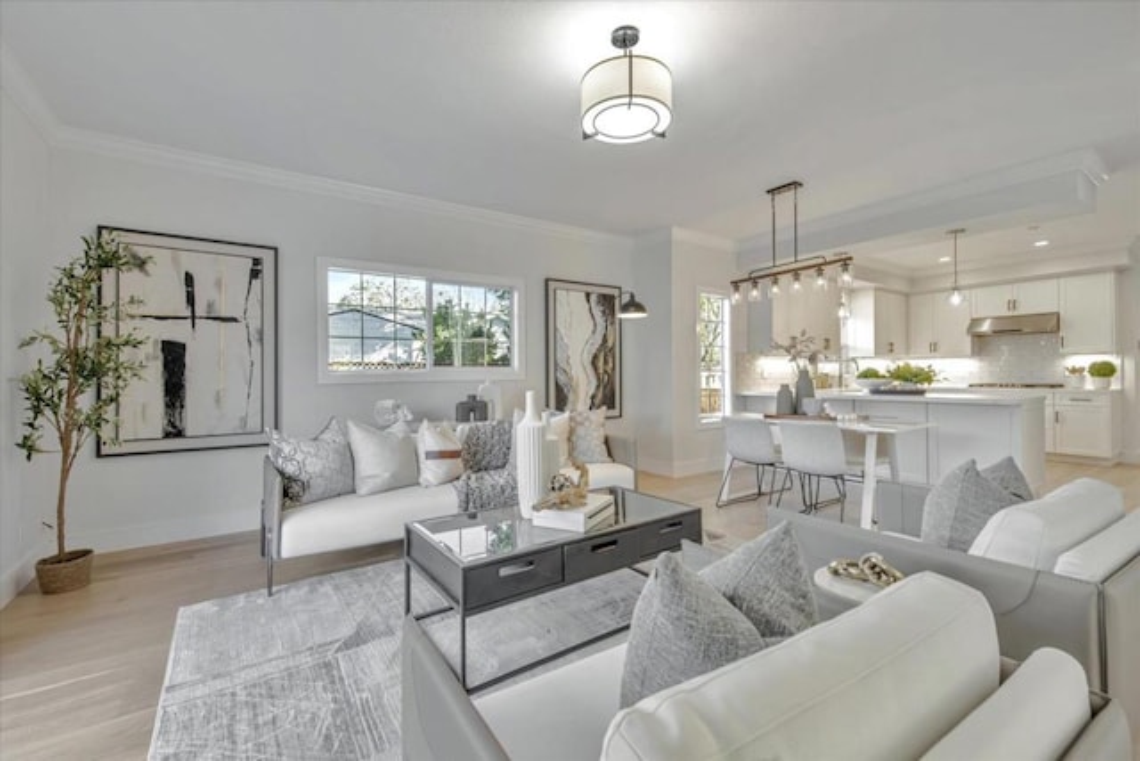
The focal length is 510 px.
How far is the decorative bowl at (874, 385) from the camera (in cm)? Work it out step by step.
Edges: (856, 385), (893, 384)
Physical size ≈ 34.3 cm
Size in pixels = √((893 − 856)² + (385 − 384)²) = 37 px
Depth = focal length × physical size ÷ size in pixels = 510 × 34.3 ÷ 37 = 472.8 cm
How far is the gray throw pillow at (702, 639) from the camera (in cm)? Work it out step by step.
Edges: (619, 702), (766, 639)
Physical size ≈ 25.8 cm
Size in pixels = √((766 − 619)² + (702 − 639)²) = 160 px
Depth = focal length × physical size ÷ size in pixels = 510 × 25.8 ÷ 160 = 82.2 cm
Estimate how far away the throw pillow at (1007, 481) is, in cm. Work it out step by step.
Edges: (998, 460), (1026, 501)
Physical size ≈ 17.1 cm
Size in pixels = √((1026 − 998)² + (501 − 460)²) = 50 px
Depth = focal length × physical size ÷ size in pixels = 510 × 17.1 ÷ 50 = 174.4 cm
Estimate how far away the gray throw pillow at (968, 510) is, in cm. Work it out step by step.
Edges: (922, 541), (1014, 463)
Physical size ≈ 37.6 cm
Size in pixels = √((1014 − 922)² + (541 − 463)²) = 121 px
Depth = focal length × physical size ÷ size in pixels = 510 × 37.6 ÷ 121 = 158.5 cm
